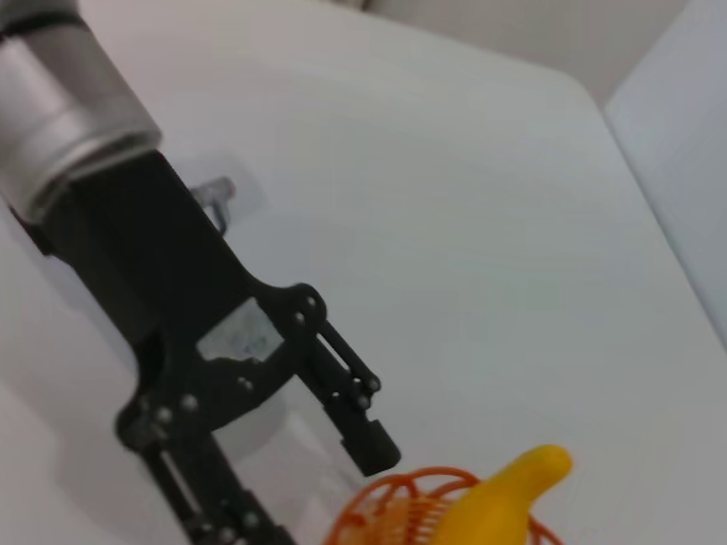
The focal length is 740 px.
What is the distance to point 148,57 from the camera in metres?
0.454

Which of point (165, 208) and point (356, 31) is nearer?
point (165, 208)

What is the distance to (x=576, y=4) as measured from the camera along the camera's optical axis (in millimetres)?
1021

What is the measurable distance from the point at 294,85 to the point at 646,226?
27.5 centimetres

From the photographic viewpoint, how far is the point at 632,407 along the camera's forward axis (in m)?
0.421

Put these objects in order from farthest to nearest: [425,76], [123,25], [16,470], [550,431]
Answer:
[425,76] → [123,25] → [550,431] → [16,470]

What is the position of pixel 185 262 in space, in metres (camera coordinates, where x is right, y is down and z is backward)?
(-0.054, -0.003, -0.229)

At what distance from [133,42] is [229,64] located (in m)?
0.059

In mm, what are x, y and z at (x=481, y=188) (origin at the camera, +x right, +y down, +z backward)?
(80, -56, -500)

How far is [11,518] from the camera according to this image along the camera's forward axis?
270 millimetres

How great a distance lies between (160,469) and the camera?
0.732ft

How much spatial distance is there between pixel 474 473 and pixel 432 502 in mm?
66

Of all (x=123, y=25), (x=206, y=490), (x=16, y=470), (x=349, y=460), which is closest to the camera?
(x=206, y=490)

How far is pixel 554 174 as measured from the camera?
54.6cm

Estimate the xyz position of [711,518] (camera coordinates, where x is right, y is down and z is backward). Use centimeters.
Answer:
(18.2, 12.9, -39.1)

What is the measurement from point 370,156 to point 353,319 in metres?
0.134

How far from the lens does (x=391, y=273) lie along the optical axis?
41.7 centimetres

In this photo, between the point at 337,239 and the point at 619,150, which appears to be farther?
the point at 619,150

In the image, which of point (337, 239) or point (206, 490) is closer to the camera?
point (206, 490)

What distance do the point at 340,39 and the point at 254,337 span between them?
1.209 feet

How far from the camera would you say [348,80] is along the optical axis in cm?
52.1

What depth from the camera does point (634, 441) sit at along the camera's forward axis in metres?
0.405

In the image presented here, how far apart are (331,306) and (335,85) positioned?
192mm
